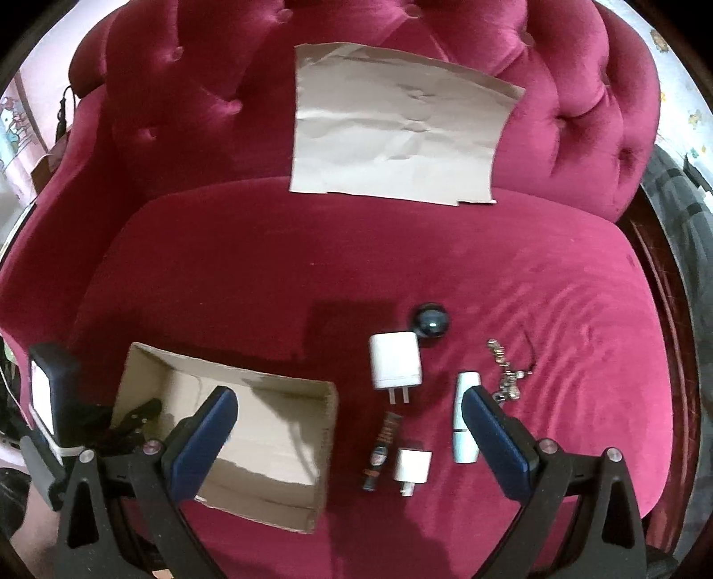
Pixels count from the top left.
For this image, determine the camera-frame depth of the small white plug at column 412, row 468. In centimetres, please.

20.4 centimetres

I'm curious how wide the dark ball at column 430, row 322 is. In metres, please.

0.037 metres

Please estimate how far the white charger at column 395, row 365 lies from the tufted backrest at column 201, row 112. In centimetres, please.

47.8 centimetres

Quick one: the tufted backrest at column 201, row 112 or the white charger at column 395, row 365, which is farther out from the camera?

The tufted backrest

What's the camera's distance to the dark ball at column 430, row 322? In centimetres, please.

24.6 centimetres

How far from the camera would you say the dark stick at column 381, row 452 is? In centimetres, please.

22.4 centimetres

